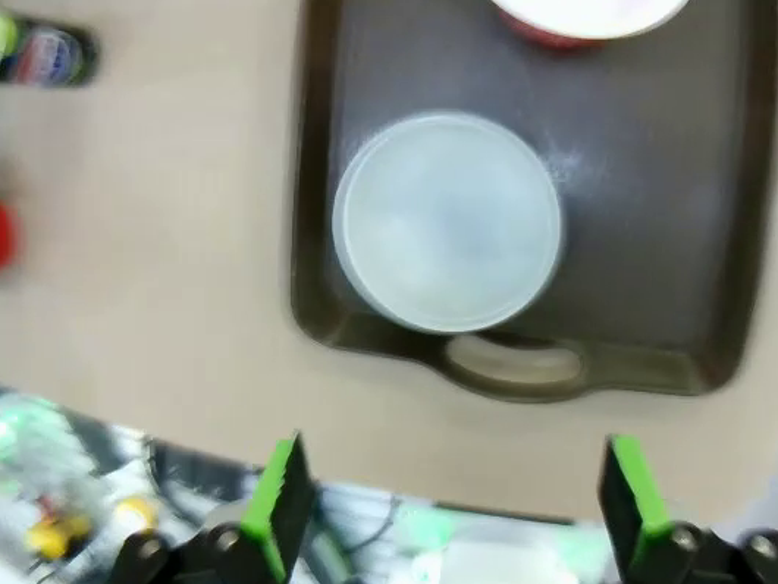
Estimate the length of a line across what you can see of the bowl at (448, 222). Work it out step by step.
Actual span: about 11.6 cm
Edges: (447, 112), (447, 333)
Span in pixels = 333 - 112 = 221 px
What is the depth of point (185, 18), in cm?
30.0
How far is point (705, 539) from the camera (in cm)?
8.9
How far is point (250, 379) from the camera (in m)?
0.371
